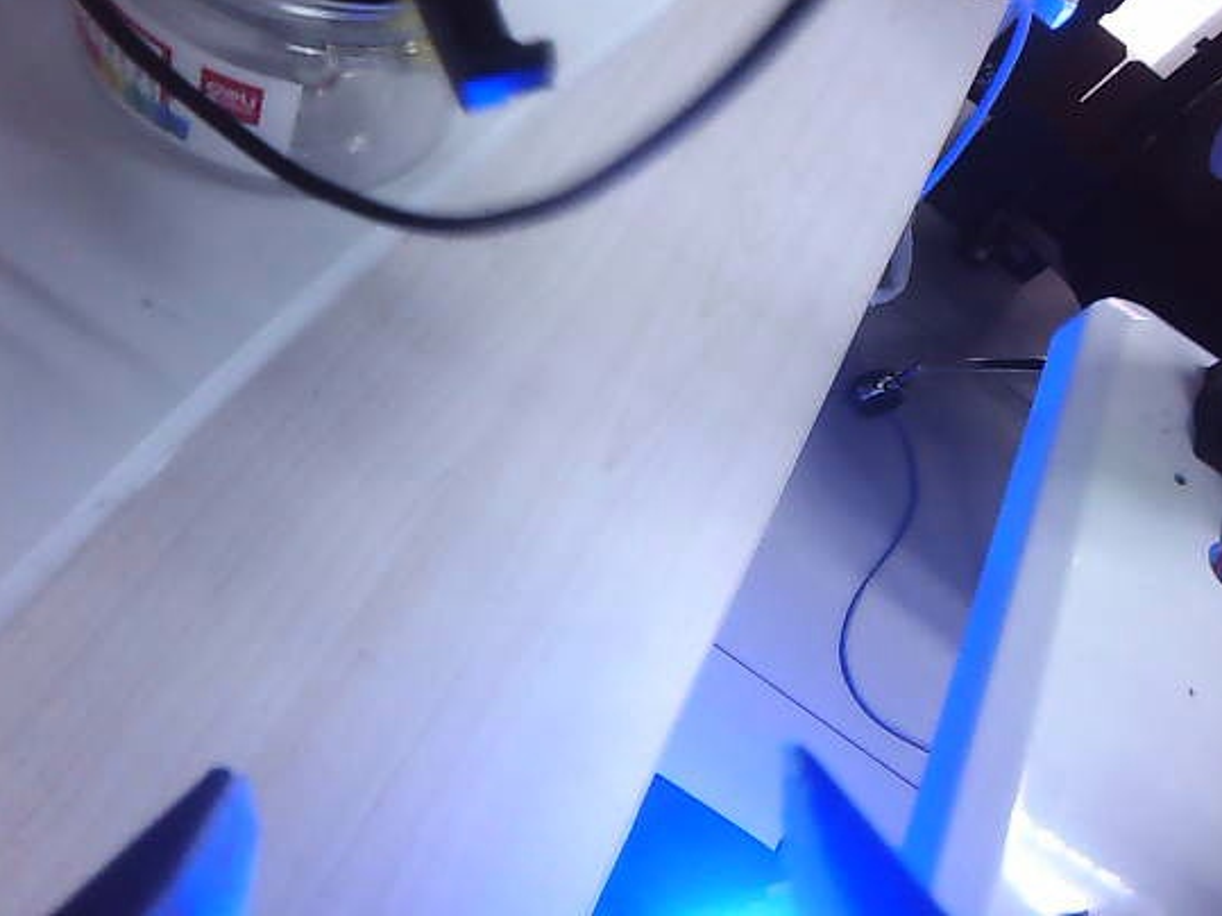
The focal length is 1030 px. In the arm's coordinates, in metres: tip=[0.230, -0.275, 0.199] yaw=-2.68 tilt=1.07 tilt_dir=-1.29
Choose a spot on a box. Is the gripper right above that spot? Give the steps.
Box: pixel (277, 80)
Where the gripper would land: (304, 906)
Gap right in the image ≈ -0.043 m
Gap up in the image ≈ 0.156 m
Image right, in the arm's axes = (cos(yaw), sin(yaw)) = (cos(-2.68), sin(-2.68)) = (-0.895, -0.445)
Image up, in the arm's axes = (-sin(yaw), cos(yaw)) = (0.445, -0.895)
Move = gap right × image right + gap up × image up = -0.043 × (-0.895, -0.445) + 0.156 × (0.445, -0.895) = (0.108, -0.120) m
Target = tip + move = (0.230, -0.275) + (0.108, -0.120) = (0.338, -0.395) m
Length of the move = √(0.108² + (-0.120)²) = 0.161 m
Lined up (within 0.02 m)? 0.161 ≥ 0.02, so no
